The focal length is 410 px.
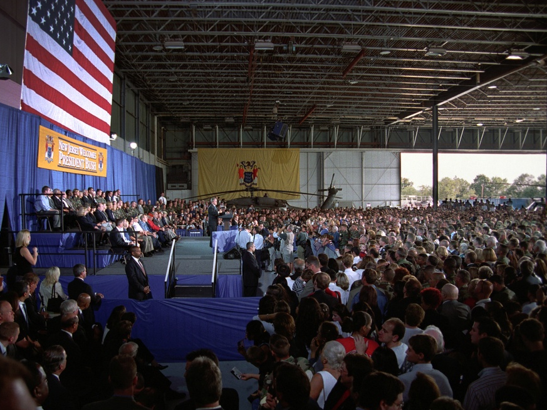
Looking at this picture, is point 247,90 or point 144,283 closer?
point 144,283

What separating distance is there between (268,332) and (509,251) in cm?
387

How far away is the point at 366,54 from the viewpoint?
17.9 meters

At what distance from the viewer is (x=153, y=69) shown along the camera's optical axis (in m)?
19.5

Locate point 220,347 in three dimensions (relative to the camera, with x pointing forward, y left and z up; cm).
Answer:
(620, 80, -214)

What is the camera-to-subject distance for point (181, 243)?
13112 millimetres

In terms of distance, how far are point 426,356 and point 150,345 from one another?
4528 millimetres

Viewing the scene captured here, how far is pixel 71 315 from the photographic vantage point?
12.9ft

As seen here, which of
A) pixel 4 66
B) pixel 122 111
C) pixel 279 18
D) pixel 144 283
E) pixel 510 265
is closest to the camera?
pixel 510 265

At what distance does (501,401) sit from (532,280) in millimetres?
2439

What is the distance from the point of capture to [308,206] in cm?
3306

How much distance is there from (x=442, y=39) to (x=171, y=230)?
39.9 feet

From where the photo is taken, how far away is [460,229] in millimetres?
10892

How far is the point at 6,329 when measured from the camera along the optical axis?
3.36 meters

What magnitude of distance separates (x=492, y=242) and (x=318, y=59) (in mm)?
14287

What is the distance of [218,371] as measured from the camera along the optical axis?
7.53 ft

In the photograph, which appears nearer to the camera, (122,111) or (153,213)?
(153,213)

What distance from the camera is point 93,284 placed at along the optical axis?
8.11 meters

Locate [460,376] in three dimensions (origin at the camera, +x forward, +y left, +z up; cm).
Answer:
(302, -139, -128)

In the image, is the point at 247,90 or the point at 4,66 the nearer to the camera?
the point at 4,66

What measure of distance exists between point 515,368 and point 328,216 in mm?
17184

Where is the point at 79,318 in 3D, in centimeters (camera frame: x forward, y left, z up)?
(450, 210, -123)

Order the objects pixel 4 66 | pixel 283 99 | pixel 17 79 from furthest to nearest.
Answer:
pixel 283 99, pixel 17 79, pixel 4 66
